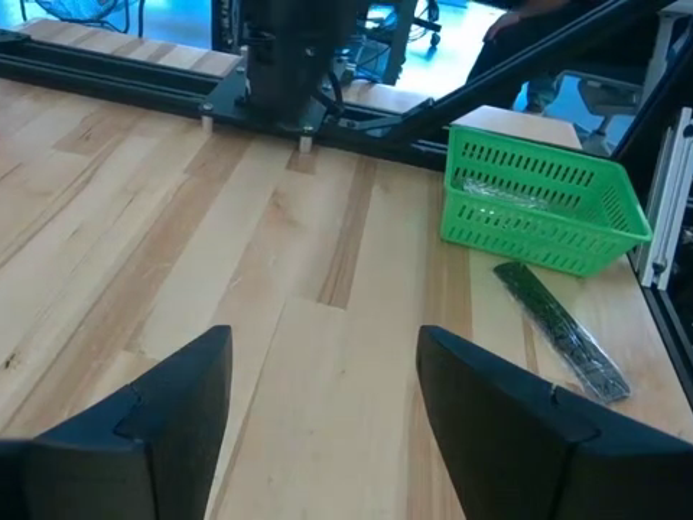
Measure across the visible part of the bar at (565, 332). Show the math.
Real span ≈ 12.8 cm
Edges: (510, 262), (618, 401)
Span in pixels = √((618 - 510)² + (401 - 262)²) = 176 px
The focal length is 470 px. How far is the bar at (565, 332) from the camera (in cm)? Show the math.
Distance = focal length · real span / span in pixels = 470 · 12.8 / 176 = 34.2 cm
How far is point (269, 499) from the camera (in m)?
0.240
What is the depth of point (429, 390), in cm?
9.7
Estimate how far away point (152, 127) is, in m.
0.495
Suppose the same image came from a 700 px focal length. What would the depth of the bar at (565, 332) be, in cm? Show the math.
Distance = focal length · real span / span in pixels = 700 · 12.8 / 176 = 50.9 cm
